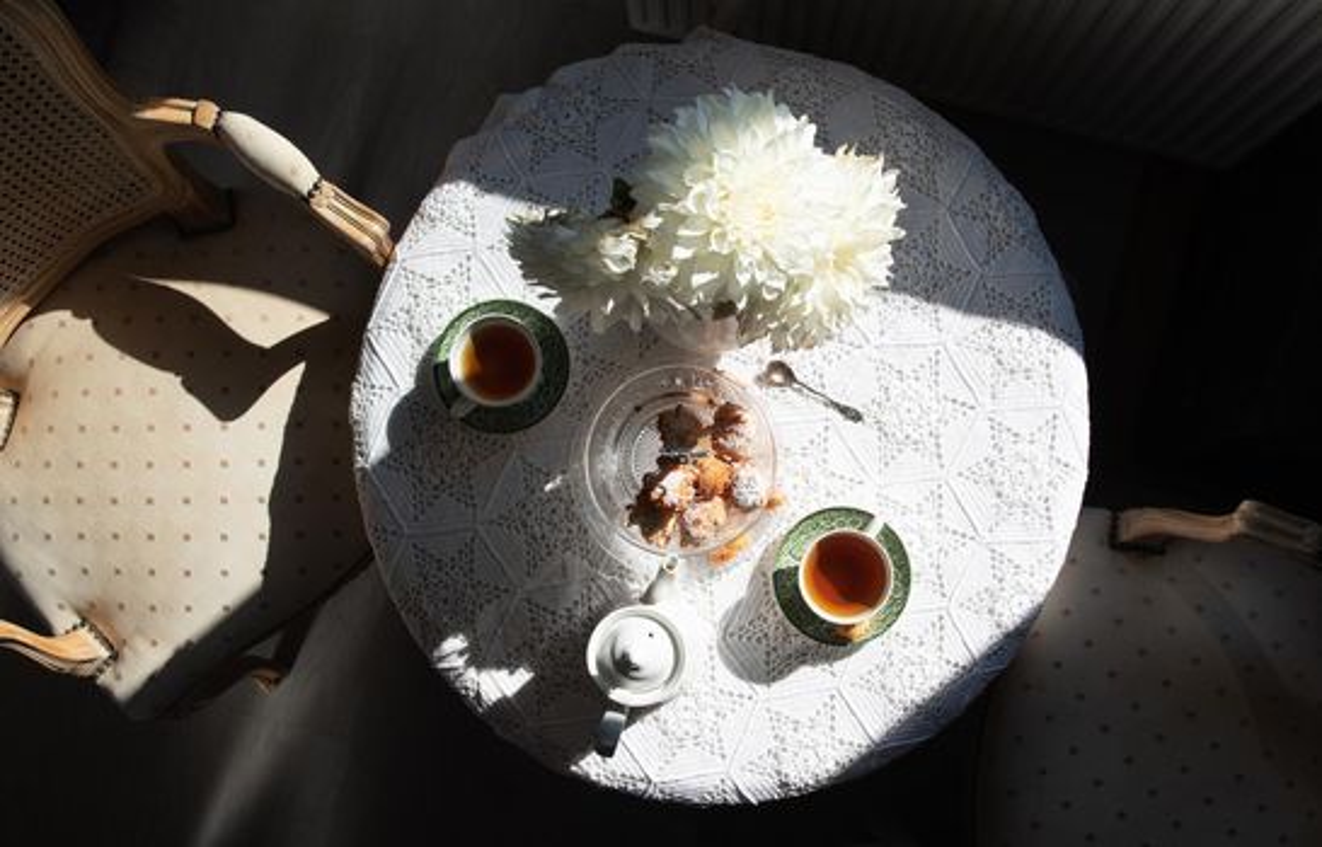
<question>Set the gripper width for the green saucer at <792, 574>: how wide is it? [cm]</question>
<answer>14cm.</answer>
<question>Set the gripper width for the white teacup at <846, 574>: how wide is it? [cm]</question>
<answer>10cm.</answer>
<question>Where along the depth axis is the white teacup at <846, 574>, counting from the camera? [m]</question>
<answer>1.78m.</answer>
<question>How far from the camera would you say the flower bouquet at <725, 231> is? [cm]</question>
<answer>149cm.</answer>
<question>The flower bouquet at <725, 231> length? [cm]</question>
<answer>34cm.</answer>
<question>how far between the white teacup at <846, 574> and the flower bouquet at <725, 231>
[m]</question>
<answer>0.46m.</answer>
